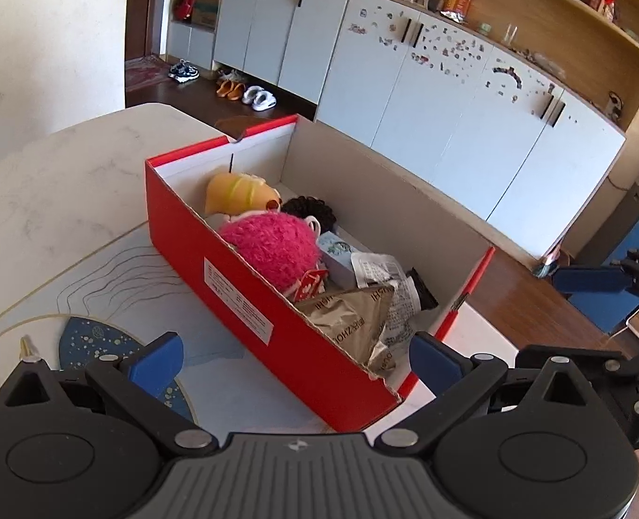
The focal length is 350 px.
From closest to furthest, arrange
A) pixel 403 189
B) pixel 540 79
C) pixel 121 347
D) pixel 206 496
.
pixel 206 496 → pixel 121 347 → pixel 403 189 → pixel 540 79

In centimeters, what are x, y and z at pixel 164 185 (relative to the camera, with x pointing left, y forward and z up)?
(12.4, 25.8, 5.9)

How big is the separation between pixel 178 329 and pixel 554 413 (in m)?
0.296

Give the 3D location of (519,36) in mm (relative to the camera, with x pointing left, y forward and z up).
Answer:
(-1117, 1400, 1194)

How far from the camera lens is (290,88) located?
207.7 centimetres

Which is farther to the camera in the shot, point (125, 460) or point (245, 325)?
point (245, 325)

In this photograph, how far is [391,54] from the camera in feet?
5.284

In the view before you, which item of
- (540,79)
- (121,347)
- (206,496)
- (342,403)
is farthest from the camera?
(540,79)

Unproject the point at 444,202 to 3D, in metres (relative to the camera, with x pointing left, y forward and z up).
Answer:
(-0.727, 1.925, 0.323)

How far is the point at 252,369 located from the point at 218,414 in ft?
0.169

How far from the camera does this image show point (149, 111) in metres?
0.525

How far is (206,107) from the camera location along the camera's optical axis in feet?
6.927

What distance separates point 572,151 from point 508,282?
2.521ft

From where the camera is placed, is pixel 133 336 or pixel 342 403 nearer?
pixel 342 403

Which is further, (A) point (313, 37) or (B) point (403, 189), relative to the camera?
(A) point (313, 37)

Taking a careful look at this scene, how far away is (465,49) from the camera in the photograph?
1394 mm

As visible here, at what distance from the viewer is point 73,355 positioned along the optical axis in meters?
0.242

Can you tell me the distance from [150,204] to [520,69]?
1.730 meters

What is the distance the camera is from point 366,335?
28.8 centimetres

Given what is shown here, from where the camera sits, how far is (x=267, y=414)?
0.267 m

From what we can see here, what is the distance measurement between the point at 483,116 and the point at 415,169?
0.521 meters

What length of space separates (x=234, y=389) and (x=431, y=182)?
1.866 meters

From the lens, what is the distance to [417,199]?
0.352m
